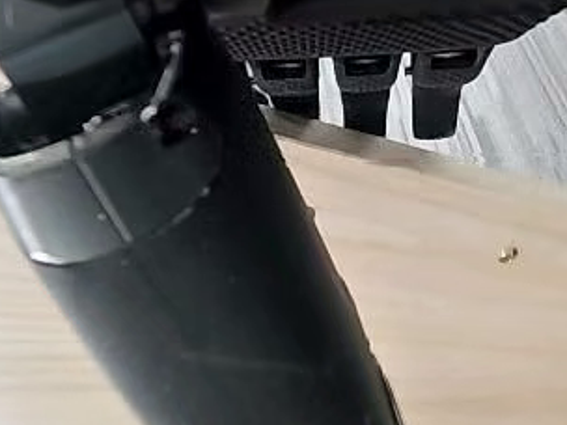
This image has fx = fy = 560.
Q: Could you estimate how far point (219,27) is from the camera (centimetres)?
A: around 5.6 cm
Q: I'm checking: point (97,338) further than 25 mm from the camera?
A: yes
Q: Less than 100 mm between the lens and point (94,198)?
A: yes
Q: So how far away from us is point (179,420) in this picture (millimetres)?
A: around 61 mm
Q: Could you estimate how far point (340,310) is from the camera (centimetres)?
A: around 6.3 cm
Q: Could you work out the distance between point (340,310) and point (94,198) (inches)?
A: around 1.2 in
